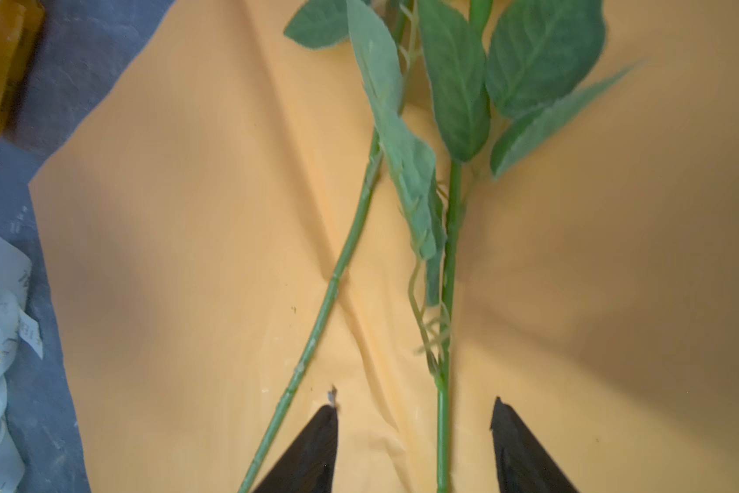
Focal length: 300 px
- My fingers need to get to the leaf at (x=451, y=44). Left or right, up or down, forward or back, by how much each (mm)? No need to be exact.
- 15 mm right; 102 mm up; 59 mm forward
